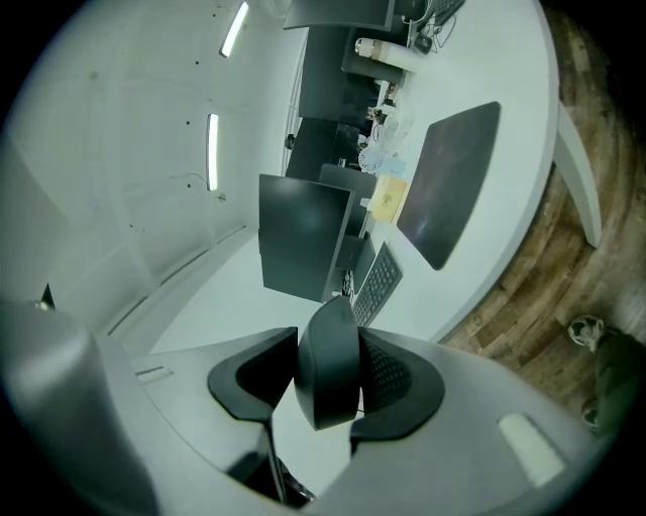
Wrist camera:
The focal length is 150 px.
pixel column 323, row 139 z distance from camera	74.3 centimeters.
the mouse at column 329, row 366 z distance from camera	6.8 centimeters.
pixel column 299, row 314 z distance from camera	169.1 centimeters.
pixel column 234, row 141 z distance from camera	246.7 centimeters.
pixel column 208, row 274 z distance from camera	208.7 centimeters.
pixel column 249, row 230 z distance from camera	354.3 centimeters.
